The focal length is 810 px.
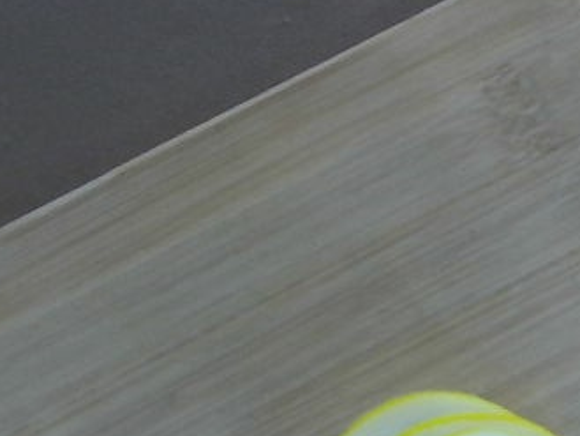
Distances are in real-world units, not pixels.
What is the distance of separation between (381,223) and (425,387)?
0.040 metres

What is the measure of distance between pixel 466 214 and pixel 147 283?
0.078 metres

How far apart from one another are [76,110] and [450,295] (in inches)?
4.06

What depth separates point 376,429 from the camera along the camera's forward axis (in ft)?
0.602

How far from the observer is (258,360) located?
0.198 metres

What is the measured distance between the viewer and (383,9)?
0.664ft

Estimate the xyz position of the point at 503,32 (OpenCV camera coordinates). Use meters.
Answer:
(0.052, -0.045, 0.195)

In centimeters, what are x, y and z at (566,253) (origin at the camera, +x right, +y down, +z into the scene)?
(6.7, 0.9, 19.5)

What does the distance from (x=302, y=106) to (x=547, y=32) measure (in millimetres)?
63

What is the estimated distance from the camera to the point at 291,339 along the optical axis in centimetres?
19.8

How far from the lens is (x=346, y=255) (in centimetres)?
19.7

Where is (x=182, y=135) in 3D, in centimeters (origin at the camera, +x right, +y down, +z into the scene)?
(-2.6, -2.0, 19.8)

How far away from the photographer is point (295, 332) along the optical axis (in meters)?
0.197

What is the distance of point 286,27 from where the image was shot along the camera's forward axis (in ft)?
0.667

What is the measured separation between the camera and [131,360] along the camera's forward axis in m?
0.199

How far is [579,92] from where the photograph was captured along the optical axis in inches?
7.65

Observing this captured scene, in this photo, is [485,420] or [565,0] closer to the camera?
[485,420]

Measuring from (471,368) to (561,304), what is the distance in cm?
2.7

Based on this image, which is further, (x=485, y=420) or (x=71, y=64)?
(x=71, y=64)

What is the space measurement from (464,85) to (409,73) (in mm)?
14
